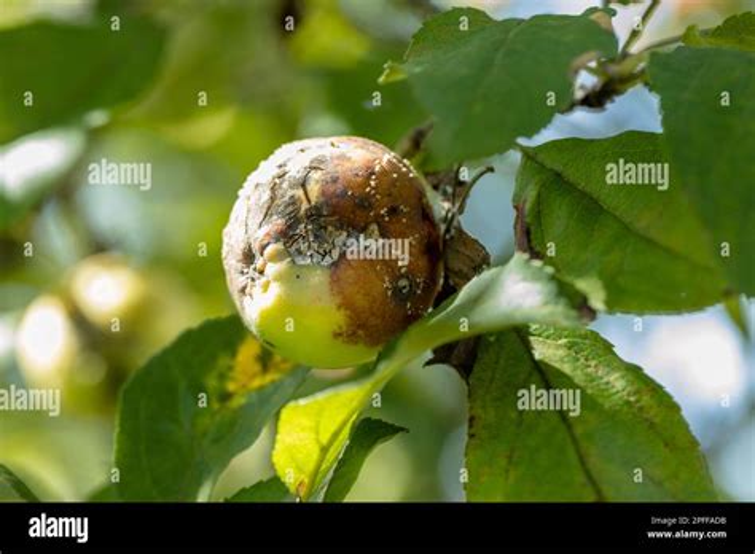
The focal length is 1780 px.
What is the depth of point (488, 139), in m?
0.453
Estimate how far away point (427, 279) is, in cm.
52.0
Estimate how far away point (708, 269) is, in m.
0.472
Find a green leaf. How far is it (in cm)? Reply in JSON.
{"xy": [442, 325], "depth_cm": 46.8}
